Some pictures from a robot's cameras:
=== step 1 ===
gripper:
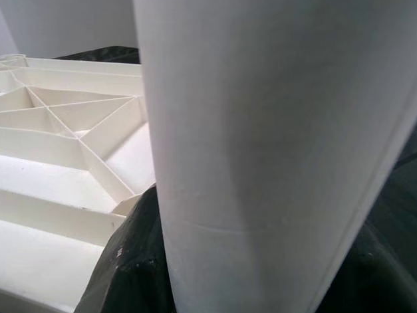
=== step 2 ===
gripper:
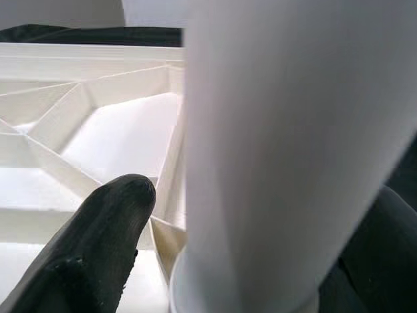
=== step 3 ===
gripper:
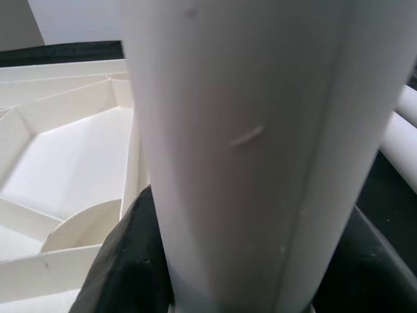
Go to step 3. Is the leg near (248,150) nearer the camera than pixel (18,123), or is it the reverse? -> the leg near (248,150)
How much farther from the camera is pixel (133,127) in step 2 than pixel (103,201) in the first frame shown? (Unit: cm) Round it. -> 6 centimeters
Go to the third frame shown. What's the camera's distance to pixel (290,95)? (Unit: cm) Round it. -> 4 centimeters
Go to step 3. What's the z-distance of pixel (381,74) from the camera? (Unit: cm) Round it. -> 5 centimeters
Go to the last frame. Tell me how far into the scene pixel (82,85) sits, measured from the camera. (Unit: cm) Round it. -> 28 centimeters
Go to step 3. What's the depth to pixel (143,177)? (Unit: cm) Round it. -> 18 centimeters
